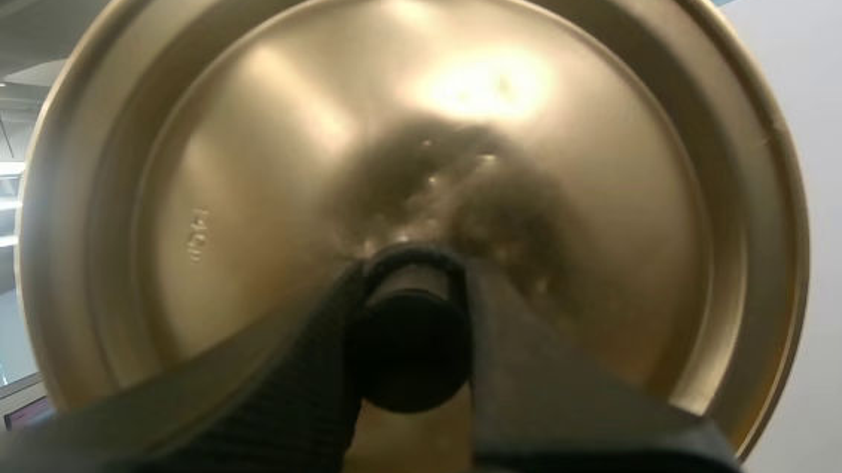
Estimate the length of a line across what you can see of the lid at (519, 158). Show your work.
Physical span: about 16.9 cm
Endpoints: (40, 128), (799, 177)
Apparent span = sqrt((799 - 40)^2 + (177 - 128)^2) = 761 px
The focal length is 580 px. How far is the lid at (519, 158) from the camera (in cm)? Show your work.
Depth = focal length * physical span / apparent span = 580 * 16.9 / 761 = 12.9 cm
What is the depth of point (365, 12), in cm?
13.3
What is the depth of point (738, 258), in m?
0.135
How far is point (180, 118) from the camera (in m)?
0.133
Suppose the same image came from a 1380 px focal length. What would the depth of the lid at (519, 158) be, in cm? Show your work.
Depth = focal length * physical span / apparent span = 1380 * 16.9 / 761 = 30.6 cm
